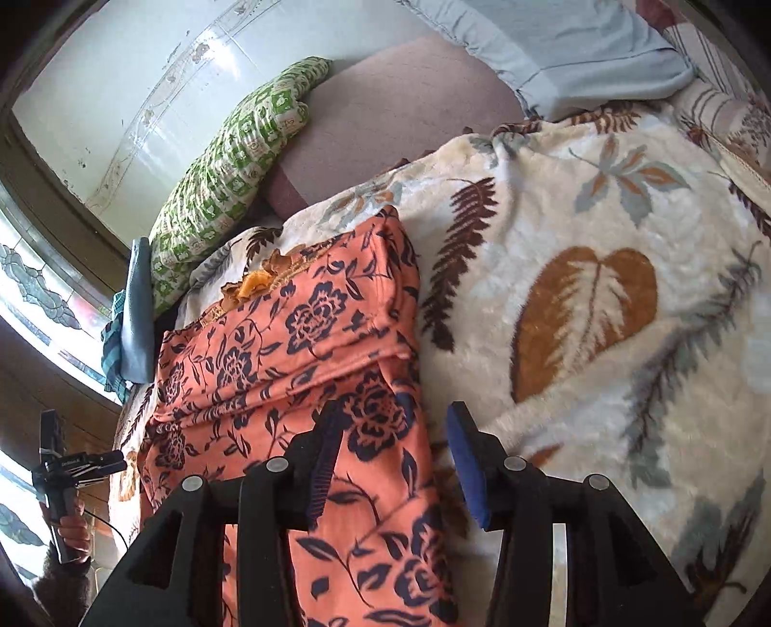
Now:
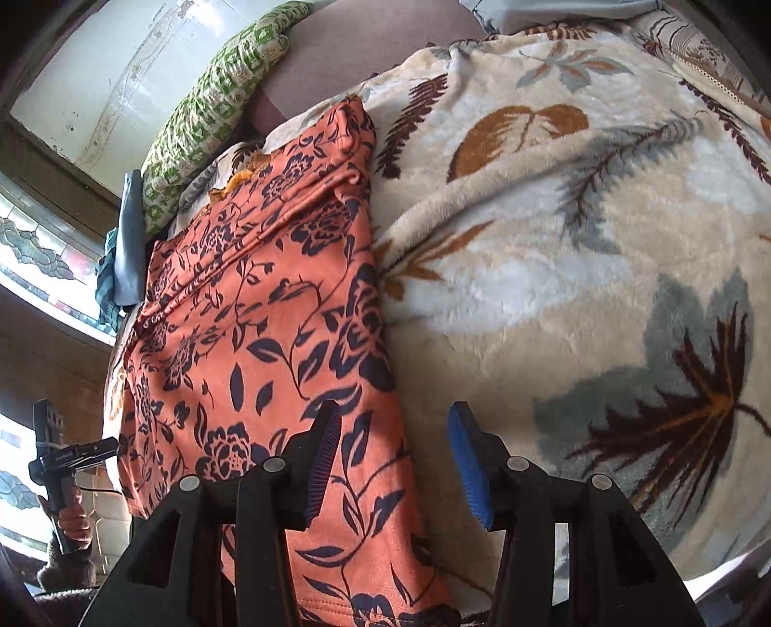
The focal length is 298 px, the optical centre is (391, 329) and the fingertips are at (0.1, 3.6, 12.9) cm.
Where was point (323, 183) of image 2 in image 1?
[365, 352]
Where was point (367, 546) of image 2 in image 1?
out of view
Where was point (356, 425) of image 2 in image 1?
out of view
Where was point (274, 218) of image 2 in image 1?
[307, 378]
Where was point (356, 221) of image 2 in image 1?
[414, 432]
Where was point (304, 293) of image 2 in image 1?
[357, 503]
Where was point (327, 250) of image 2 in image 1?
[380, 459]
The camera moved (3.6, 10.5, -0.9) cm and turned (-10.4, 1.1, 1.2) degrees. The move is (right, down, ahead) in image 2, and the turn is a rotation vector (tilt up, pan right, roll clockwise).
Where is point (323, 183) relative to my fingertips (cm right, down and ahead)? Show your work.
Same point in image 1: (365, 352)
Lens distortion: too large to triangulate
Depth by eye ≈ 23.0 cm
Right of the camera ≈ -5.9 cm
Down from the camera ≈ -12.7 cm
Offset = (right, down, depth) - fingertips = (-5.9, -12.7, 23.0) - (0.1, 3.6, 12.9) = (-6.0, -16.3, 10.1) cm
Between the fingers? no
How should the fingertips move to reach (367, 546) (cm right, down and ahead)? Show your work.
Same point in image 1: out of view, so can't triangulate
Depth by eye ≈ 11.1 cm
Right of the camera ≈ -1.1 cm
Down from the camera ≈ 10.1 cm
Offset = (right, down, depth) - fingertips = (-1.1, 10.1, 11.1) - (0.1, 3.6, 12.9) = (-1.2, 6.5, -1.8) cm
Between the fingers? no
